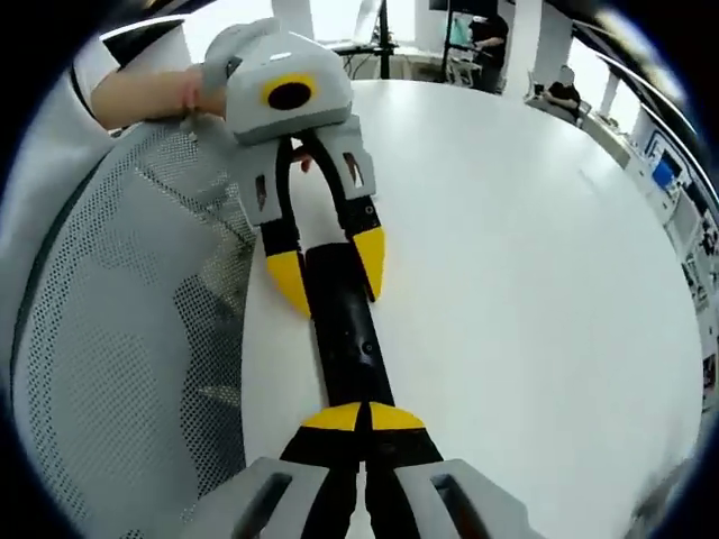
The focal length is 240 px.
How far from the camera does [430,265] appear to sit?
182mm

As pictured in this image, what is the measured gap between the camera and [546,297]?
164mm

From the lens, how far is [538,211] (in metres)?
0.213

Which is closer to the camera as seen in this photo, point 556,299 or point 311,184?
point 556,299

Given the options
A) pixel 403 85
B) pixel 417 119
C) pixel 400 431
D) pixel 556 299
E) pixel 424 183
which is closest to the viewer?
pixel 400 431

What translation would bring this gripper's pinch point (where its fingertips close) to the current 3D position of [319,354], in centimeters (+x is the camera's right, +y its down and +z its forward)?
(-3.9, -1.1, 2.6)

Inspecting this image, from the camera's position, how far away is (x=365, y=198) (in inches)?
5.65

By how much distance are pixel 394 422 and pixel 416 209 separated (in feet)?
0.611

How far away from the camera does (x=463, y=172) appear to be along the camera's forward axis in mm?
243

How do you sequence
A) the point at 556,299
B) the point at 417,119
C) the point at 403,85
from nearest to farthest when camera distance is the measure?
the point at 556,299 → the point at 417,119 → the point at 403,85

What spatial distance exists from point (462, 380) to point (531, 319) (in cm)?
8.2

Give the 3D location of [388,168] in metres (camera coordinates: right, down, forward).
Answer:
(0.031, -0.136, 0.245)

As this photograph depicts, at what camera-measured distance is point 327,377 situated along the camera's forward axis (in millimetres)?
137

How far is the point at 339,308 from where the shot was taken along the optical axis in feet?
0.492

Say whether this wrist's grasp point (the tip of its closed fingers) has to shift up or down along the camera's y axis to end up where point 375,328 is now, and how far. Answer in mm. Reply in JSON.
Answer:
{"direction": "up", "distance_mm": 28}

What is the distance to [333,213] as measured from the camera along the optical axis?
213 mm

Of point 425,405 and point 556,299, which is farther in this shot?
point 556,299

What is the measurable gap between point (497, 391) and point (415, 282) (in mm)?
102

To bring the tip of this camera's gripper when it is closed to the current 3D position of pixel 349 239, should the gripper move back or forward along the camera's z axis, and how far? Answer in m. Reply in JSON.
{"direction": "forward", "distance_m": 0.026}

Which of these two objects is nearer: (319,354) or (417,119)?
(319,354)

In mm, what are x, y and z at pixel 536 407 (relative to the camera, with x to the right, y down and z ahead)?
(130, 88, 123)

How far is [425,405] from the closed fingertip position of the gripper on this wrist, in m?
0.036

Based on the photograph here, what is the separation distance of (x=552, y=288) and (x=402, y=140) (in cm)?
26.2

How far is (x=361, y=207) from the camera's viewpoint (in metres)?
0.144

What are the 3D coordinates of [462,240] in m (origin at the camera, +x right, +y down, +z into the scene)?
(0.089, -0.042, 0.193)

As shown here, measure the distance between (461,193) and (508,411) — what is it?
0.694 ft

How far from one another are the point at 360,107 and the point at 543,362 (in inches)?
18.89
